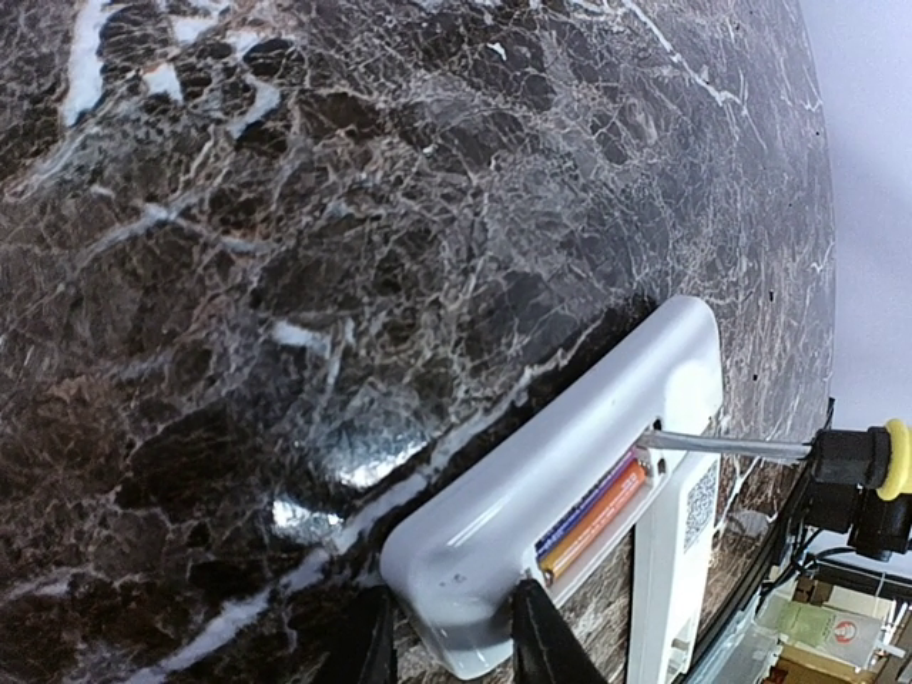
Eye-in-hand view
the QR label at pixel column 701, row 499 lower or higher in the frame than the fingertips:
Higher.
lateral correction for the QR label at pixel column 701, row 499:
Right.
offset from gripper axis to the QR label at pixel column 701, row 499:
8.9cm right / 2.5cm down.
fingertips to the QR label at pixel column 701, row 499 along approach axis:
5.4cm.
